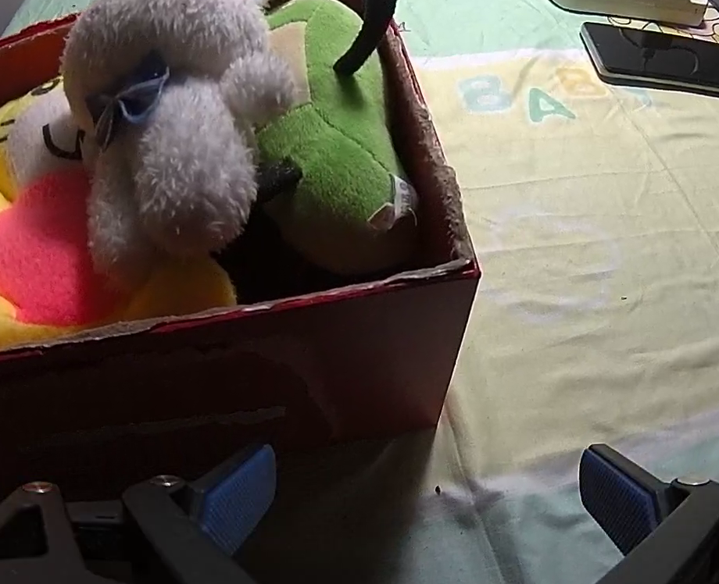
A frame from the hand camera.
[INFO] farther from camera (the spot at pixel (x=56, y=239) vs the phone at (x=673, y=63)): The phone at (x=673, y=63).
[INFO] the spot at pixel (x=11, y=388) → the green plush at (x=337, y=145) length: 14.0 cm.
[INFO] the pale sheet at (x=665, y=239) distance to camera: 32.7 cm.
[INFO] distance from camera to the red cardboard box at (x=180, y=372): 17.6 cm.
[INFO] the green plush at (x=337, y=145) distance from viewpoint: 20.2 cm.
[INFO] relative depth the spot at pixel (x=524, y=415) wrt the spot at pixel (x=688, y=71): -14.0 cm.
